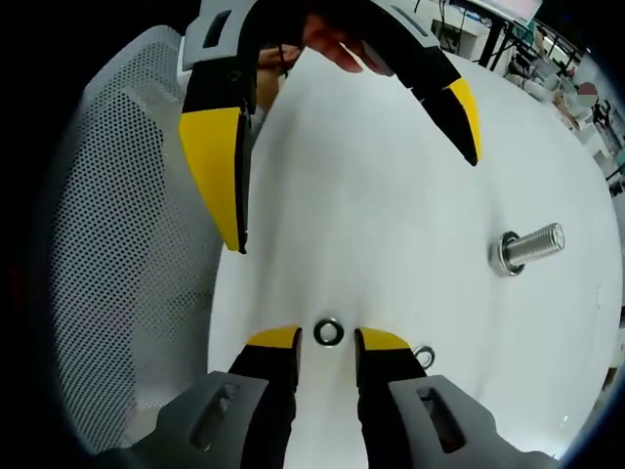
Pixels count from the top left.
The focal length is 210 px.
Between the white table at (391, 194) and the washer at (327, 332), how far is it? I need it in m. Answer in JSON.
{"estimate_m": 0.109}
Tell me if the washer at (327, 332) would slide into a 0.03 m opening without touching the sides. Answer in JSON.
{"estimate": true}
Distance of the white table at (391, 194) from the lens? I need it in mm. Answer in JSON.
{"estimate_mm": 148}
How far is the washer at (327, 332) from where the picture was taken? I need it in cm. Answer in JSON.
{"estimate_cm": 12.5}
